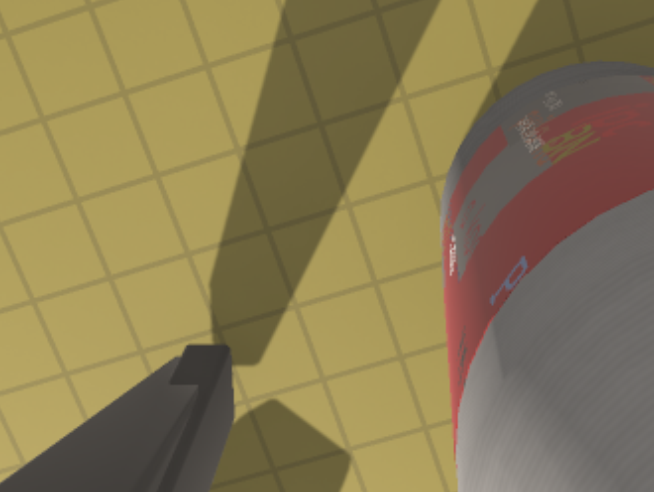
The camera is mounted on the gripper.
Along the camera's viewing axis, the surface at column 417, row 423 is 5.9 in out.
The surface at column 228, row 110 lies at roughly 5.4 in from the camera.
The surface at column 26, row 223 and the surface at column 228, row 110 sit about 1.4 in from each other.
